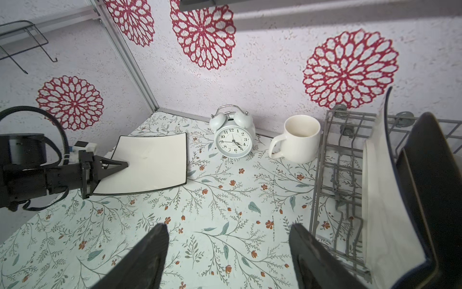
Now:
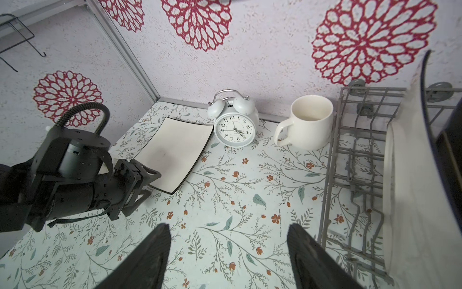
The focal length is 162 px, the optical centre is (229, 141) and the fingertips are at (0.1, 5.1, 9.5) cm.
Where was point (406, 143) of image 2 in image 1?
[376, 159]
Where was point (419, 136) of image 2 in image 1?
[384, 153]
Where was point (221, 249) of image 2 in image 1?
[218, 253]
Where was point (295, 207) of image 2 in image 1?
[287, 214]
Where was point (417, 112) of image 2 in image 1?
[382, 133]
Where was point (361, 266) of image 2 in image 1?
[345, 266]
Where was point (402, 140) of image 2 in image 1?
[373, 157]
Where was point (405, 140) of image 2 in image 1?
[375, 156]
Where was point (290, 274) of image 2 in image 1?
[282, 275]
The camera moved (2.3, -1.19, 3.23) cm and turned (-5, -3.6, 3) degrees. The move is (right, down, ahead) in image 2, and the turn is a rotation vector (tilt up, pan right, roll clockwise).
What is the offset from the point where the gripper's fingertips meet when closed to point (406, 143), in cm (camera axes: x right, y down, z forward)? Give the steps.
Match in image 1: (376, 159)
Lens distortion: small, but non-square pixels can throw off triangulation
Depth by eye ≈ 15.0 cm
Right of the camera = (x − centre x) × depth / focal length = (406 − 229) × 15.0 / 162 = 16.4 cm
Down from the camera = (y − centre y) × depth / focal length = (143 − 141) × 15.0 / 162 = 0.2 cm
Offset = (right, down, depth) − fingertips = (16.4, 0.2, 15.0) − (0.1, 5.1, 9.5) = (16.3, -4.9, 5.5) cm
Would the fingertips close on that exact spot? no
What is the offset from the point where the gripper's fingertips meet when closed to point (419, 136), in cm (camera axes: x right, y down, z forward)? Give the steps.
Match in image 1: (384, 153)
Lens distortion: small
Corrected for the turn = (384, 153) rotated by (5, 3.6, -3) degrees = (405, 130)
Shift in x = 405 − 419 = -14 px
Pixels from centre = 405 − 229 = 176 px
Depth = (focal length × move right − pixels from centre × move ahead) / shift = (162 × 2.3 − 176 × 3.23) / (-14) = (372.6 − 568.48) / (-14) = -195.88 / (-14) = 14.0 cm
Right of the camera = (x − centre x) × depth / focal length = (419 − 229) × 14.0 / 162 = 16.4 cm
Down from the camera = (y − centre y) × depth / focal length = (136 − 141) × 14.0 / 162 = -0.4 cm
Offset = (right, down, depth) − fingertips = (16.4, -0.4, 14.0) − (0.1, 5.1, 9.5) = (16.3, -5.5, 4.5) cm
Would the fingertips close on that exact spot? no
